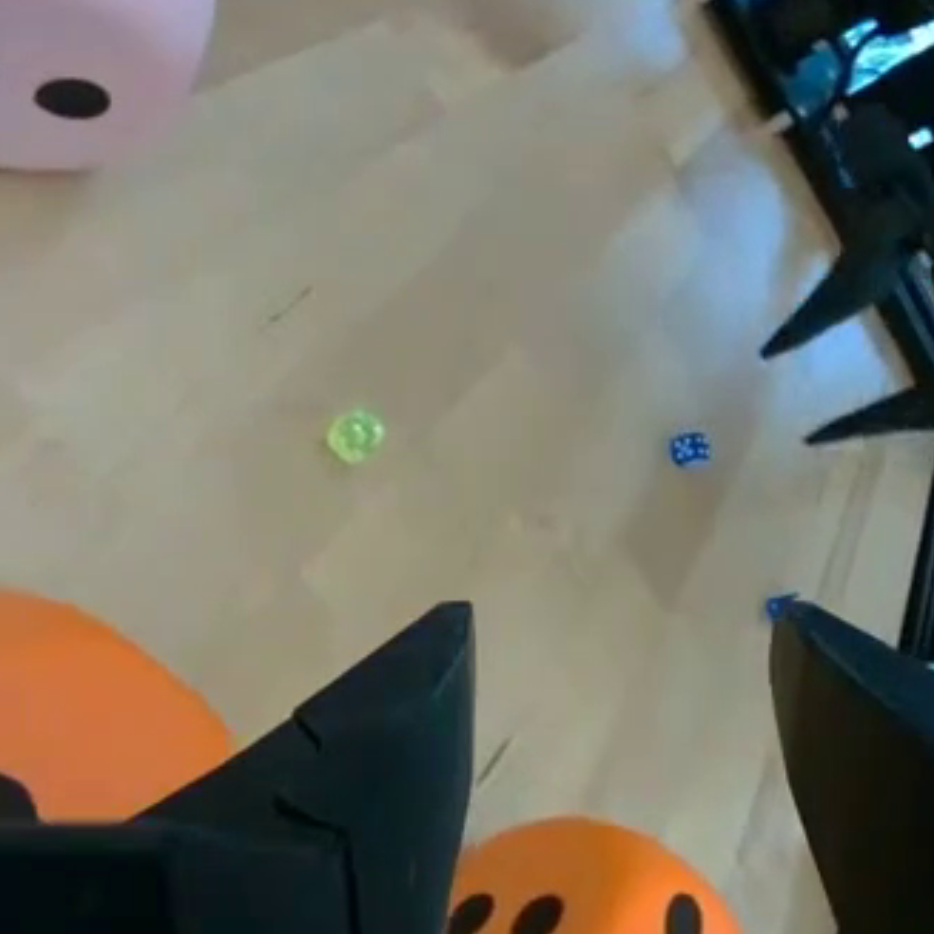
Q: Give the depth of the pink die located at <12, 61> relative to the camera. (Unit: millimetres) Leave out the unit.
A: 232
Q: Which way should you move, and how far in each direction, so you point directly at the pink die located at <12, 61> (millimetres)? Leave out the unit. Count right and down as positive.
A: (-142, -77)
